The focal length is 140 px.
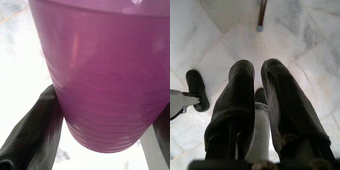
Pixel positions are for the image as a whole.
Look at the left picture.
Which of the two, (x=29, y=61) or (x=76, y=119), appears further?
(x=29, y=61)

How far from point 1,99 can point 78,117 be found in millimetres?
708

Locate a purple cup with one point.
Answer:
(120,71)

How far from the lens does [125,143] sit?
0.273ft

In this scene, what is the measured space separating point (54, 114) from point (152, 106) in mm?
46

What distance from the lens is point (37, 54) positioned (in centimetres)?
64.7

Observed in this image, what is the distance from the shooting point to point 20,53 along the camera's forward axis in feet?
2.140

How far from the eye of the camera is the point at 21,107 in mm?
650

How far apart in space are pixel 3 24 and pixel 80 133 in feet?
2.442

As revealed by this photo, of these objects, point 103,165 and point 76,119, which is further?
point 103,165

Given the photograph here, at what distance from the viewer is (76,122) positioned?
0.240ft

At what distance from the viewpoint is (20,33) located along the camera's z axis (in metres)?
0.655

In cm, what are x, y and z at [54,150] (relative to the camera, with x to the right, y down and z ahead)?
(-1.5, 3.4, 7.4)

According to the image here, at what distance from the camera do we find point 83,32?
0.051m

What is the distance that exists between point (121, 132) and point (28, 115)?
44 mm

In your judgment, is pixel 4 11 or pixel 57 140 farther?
pixel 4 11

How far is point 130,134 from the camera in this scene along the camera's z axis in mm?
74

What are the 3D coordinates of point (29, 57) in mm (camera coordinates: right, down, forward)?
(-244, -120, 650)
